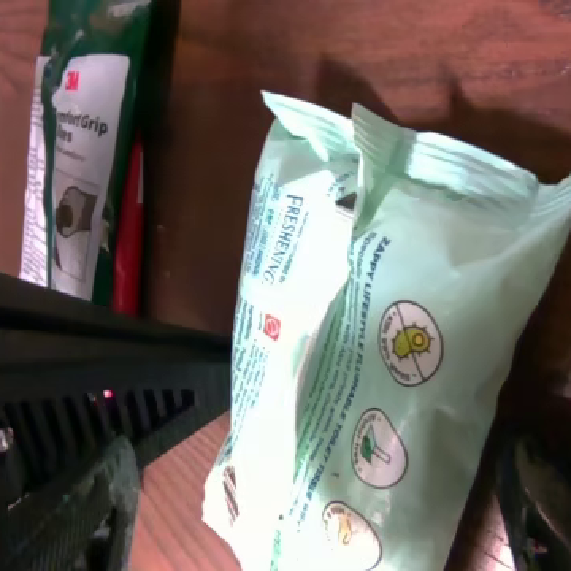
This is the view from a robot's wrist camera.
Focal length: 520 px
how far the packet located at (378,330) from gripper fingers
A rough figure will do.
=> Approx. 3 cm.
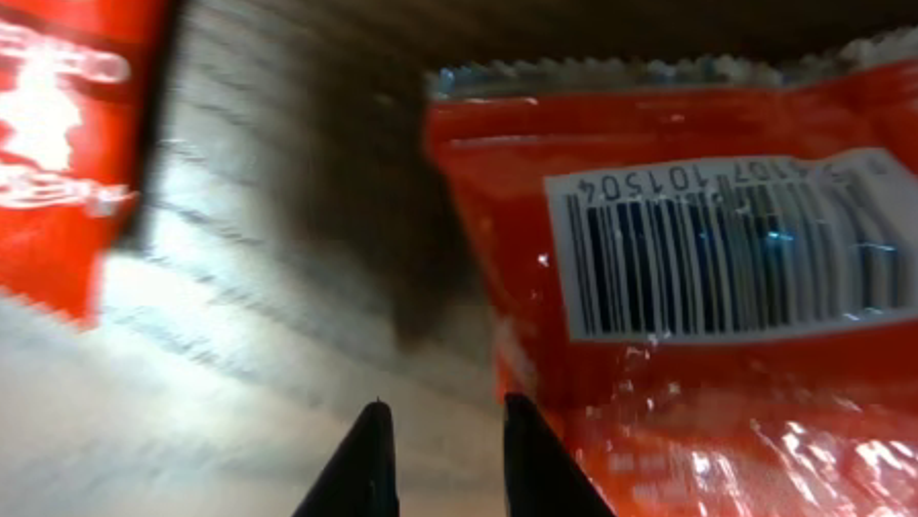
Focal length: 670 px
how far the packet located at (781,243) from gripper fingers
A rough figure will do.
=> Approx. 6 cm.
